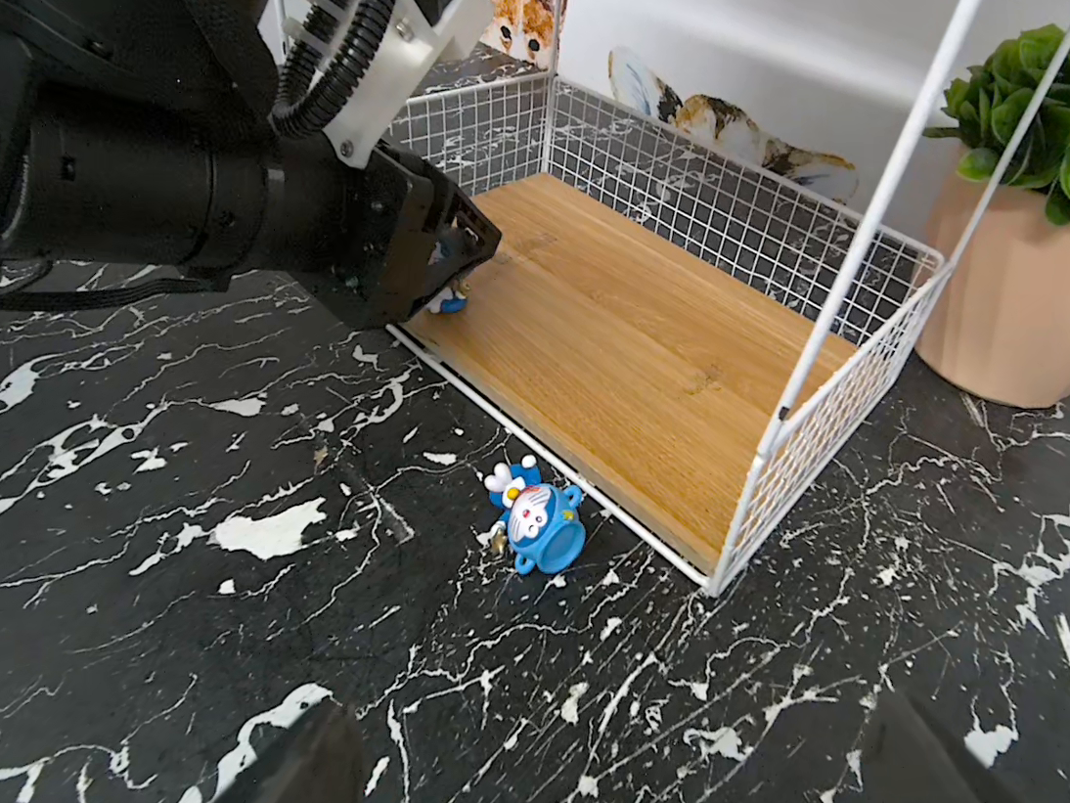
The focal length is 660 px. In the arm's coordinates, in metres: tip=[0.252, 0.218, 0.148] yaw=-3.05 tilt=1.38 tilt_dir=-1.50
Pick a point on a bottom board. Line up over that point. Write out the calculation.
Bottom board: pixel (635, 356)
Going straight down, the gripper lands: below the image
Gap right in the image ≈ 0.024 m
Gap up in the image ≈ 0.246 m
Image right, in the arm's axes = (cos(yaw), sin(yaw)) = (cos(-3.05), sin(-3.05)) = (-0.996, -0.091)
Image up, in the arm's axes = (-sin(yaw), cos(yaw)) = (0.091, -0.996)
Move = gap right × image right + gap up × image up = 0.024 × (-0.996, -0.091) + 0.246 × (0.091, -0.996) = (-0.002, -0.247) m
Target = tip + move = (0.252, 0.218) + (-0.002, -0.247) = (0.250, -0.029) m
Length of the move = √((-0.002)² + (-0.247)²) = 0.247 m
Lined up to begin with (within 0.02 m)? 0.247 ≥ 0.02, so no
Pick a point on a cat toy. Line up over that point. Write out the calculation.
Cat toy: pixel (543, 531)
Going straight down, the gripper lands: below the image
Gap right in the image ≈ -0.016 m
Gap up in the image ≈ 0.122 m
Image right, in the arm's axes = (cos(yaw), sin(yaw)) = (cos(-3.05), sin(-3.05)) = (-0.996, -0.091)
Image up, in the arm's axes = (-sin(yaw), cos(yaw)) = (0.091, -0.996)
Move = gap right × image right + gap up × image up = -0.016 × (-0.996, -0.091) + 0.122 × (0.091, -0.996) = (0.027, -0.120) m
Target = tip + move = (0.252, 0.218) + (0.027, -0.120) = (0.279, 0.098) m
Length of the move = √(0.027² + (-0.120)²) = 0.123 m
Lined up to begin with (within 0.02 m)? 0.123 ≥ 0.02, so no
